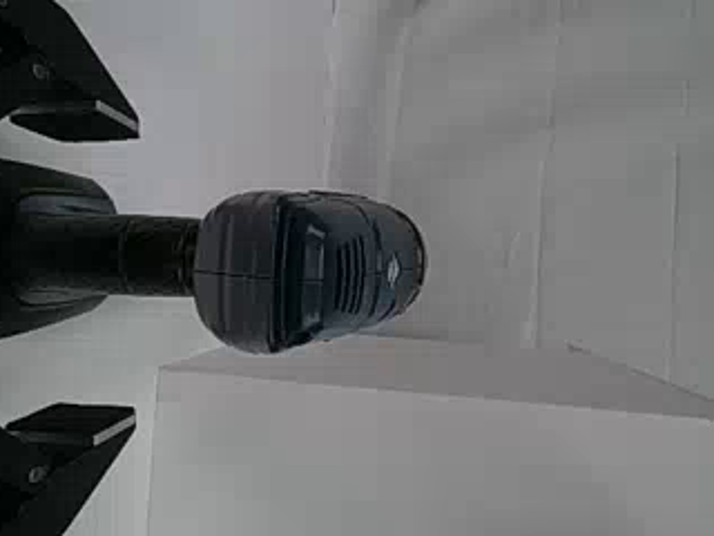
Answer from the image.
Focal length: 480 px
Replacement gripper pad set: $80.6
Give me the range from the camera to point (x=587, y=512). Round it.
30 centimetres
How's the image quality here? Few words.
Dim, soft and low-res
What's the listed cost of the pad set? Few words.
$80.6
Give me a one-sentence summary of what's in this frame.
A dark power tool with a vented, rounded housing sits between two black gripper fingers, with pale grey-white surfaces behind it.
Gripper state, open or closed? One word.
Open
